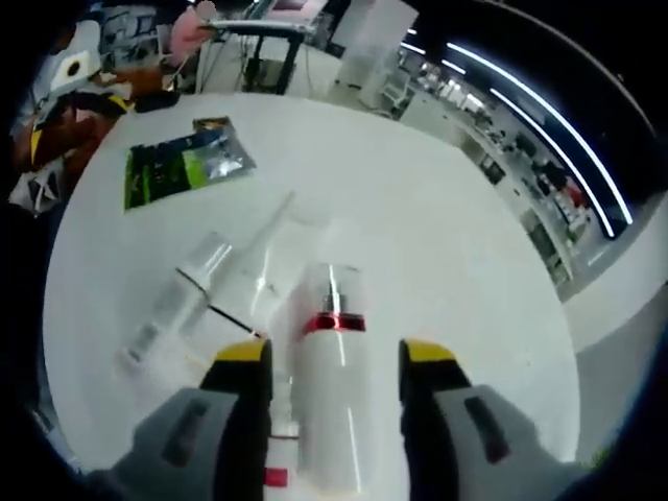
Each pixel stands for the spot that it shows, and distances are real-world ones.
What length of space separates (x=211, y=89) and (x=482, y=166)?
132.67 inches

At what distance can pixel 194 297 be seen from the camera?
0.112 m

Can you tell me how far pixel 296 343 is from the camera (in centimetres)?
14.0

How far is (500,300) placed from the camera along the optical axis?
0.281 m

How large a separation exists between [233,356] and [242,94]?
50.2 centimetres

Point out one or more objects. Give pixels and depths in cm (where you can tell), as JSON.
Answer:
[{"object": "white bottle", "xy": [332, 376], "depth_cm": 11.2}, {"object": "white desk", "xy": [439, 230], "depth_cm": 31.0}, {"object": "clear-capped tube", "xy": [172, 303]}]

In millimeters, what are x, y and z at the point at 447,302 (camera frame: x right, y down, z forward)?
(136, 64, 230)

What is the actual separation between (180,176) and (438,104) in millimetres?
3133

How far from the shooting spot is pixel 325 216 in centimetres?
23.3

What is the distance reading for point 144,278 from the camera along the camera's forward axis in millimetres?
126

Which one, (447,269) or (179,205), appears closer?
(179,205)

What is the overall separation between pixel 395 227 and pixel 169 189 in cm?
26.7

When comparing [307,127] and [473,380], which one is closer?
[473,380]

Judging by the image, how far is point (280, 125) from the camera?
32.2 cm

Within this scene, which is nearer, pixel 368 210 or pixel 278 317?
pixel 278 317

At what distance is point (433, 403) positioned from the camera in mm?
54

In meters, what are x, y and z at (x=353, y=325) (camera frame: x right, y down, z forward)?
(0.013, 0.049, 0.132)

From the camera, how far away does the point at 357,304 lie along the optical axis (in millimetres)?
145
